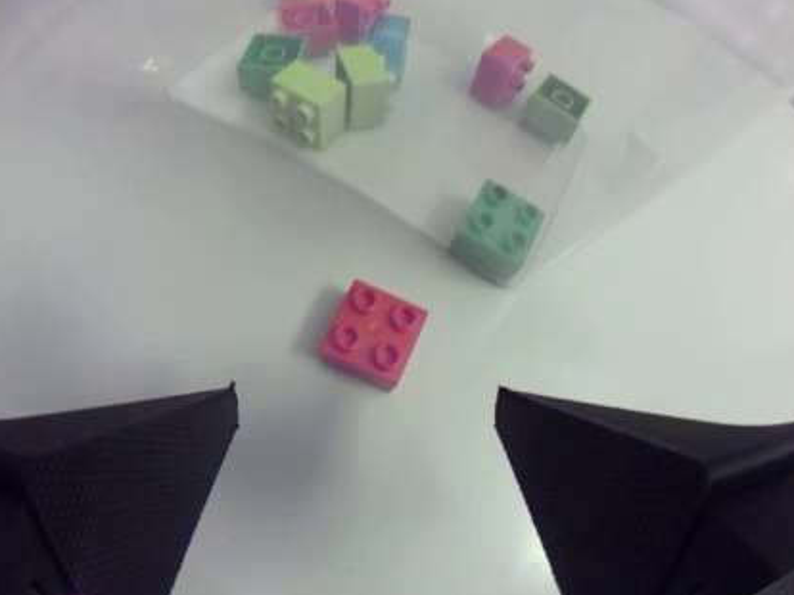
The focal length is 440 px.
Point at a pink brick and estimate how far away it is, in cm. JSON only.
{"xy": [374, 329], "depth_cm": 16.0}
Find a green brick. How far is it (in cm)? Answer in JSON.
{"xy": [557, 104], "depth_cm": 10.3}
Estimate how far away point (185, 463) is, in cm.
7.4
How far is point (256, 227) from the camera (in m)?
0.19
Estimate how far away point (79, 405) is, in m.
0.15
